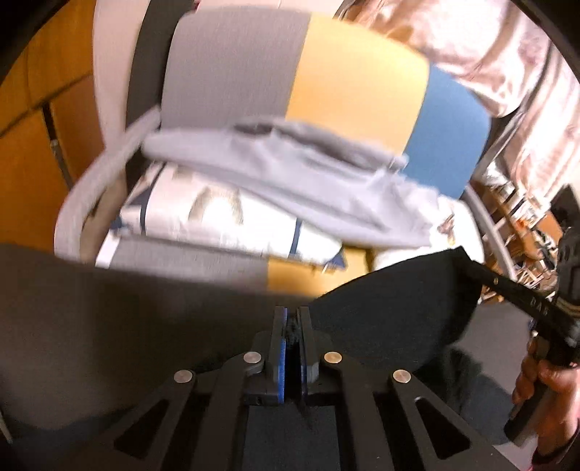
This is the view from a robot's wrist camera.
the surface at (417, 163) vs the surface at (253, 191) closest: the surface at (253, 191)
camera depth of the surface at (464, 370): 21.6 centimetres
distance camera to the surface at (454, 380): 20.3 centimetres
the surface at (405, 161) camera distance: 56.4 centimetres
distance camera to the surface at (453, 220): 57.7 centimetres
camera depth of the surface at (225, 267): 46.5 centimetres
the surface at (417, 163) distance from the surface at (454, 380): 65.4 centimetres
